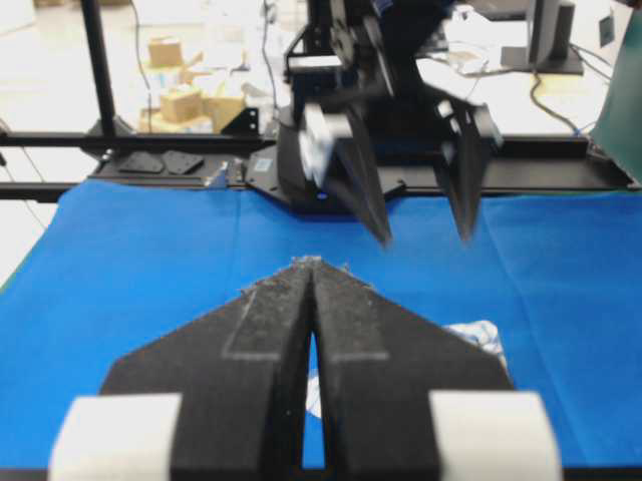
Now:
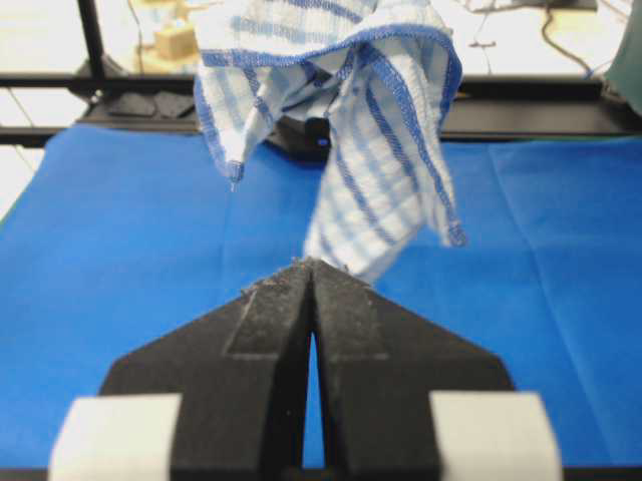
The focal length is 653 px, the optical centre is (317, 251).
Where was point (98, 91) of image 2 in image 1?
[109, 149]
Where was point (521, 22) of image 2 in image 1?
[510, 85]
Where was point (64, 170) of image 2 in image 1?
[76, 223]
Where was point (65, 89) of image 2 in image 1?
[77, 148]
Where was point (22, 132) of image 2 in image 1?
[35, 187]
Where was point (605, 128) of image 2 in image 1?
[590, 184]
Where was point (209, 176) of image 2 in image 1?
[214, 228]
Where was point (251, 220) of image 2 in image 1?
[254, 269]
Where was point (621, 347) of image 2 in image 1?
[607, 387]
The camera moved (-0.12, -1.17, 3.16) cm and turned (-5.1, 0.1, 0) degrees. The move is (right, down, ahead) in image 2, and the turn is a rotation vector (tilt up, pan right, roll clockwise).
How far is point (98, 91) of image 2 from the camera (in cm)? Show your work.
Match in image 1: (109, 149)
Lens distortion: small
With the camera's turn undone = (109, 149) rotated by (5.1, -0.1, 0) degrees = (104, 88)
Parallax in x = 104 − 98 = 6 px, too small to triangulate
Estimated depth ≈ 100.3 cm
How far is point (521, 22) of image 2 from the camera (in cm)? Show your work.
Match in image 1: (510, 85)
Lens distortion: small
With the camera's turn undone = (510, 85) rotated by (5.1, -0.1, 0) degrees = (514, 22)
Parallax in x = 514 − 521 = -7 px, too small to triangulate
Estimated depth ≈ 117.0 cm
